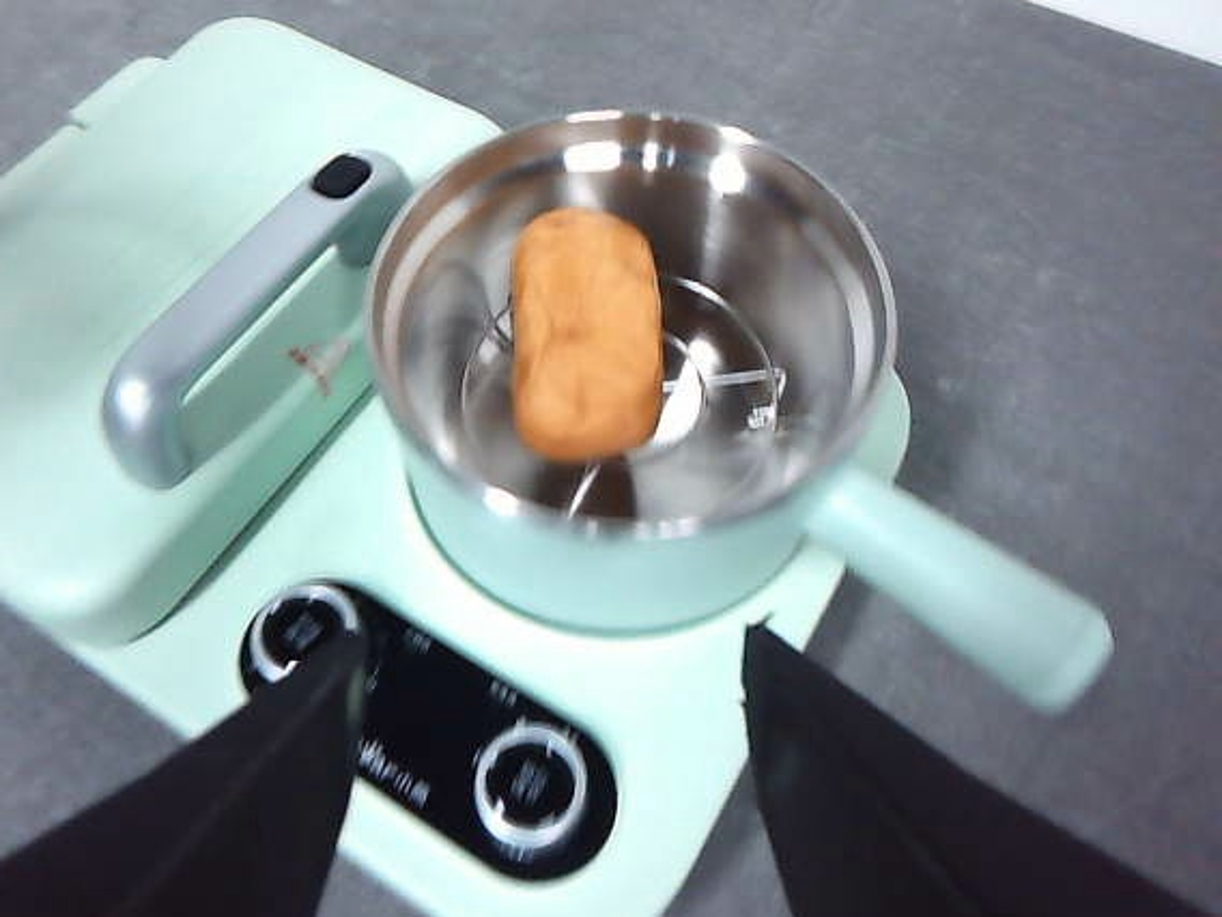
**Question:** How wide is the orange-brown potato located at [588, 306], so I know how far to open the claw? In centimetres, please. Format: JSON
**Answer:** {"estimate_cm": 4.4}

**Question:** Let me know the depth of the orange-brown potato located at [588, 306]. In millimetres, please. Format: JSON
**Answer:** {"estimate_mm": 294}

